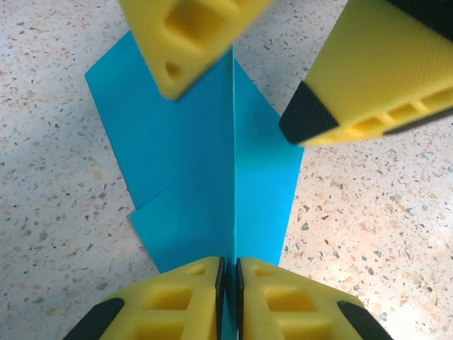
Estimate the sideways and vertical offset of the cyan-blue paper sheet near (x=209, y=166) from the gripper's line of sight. left: 1.1 cm, then up: 1.0 cm
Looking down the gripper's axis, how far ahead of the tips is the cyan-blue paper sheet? 5.9 cm
